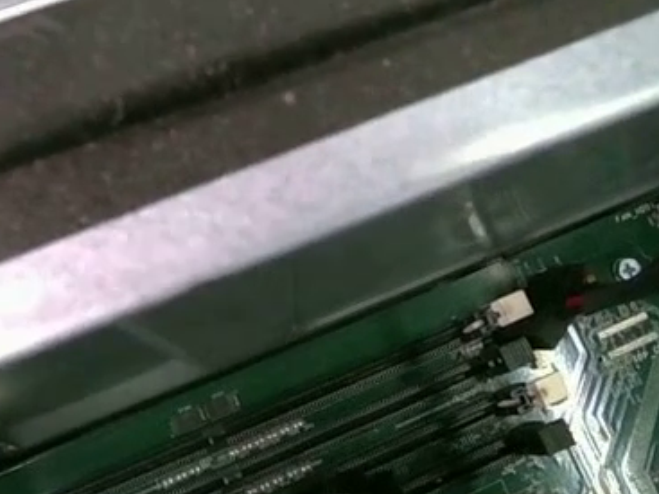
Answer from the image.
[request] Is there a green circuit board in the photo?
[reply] Yes, a green circuit board is visible in the lower part of the photo.
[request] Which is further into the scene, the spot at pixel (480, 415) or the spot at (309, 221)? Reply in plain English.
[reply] The more distant is the spot at pixel (480, 415).
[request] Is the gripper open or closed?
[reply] It isn't possible to tell, because no gripper fingers can be clearly made out in the photo.
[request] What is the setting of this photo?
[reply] Inside an open computer
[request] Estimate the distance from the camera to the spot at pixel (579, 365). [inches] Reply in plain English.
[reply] I'd say 7.3 inches.
